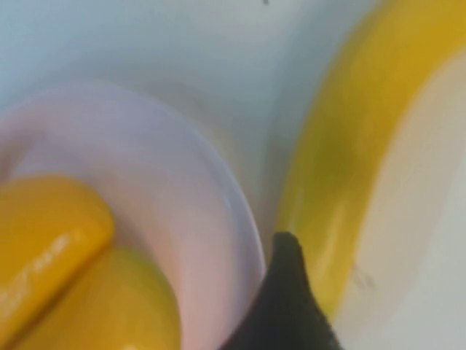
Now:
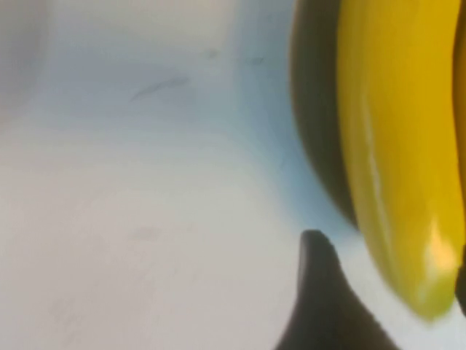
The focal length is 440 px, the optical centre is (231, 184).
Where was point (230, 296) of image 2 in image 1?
out of view
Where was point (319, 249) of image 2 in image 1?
on the gripper
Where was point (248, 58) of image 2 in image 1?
out of view
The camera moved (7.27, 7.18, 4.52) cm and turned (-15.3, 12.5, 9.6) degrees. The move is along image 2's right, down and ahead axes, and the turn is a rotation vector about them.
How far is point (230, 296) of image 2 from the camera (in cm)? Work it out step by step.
In image 1: out of view, so can't triangulate
Depth by eye: about 21.3 cm
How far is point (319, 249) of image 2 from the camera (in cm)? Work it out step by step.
In image 1: it moves with the camera, so can't triangulate
Depth by eye: about 10.3 cm
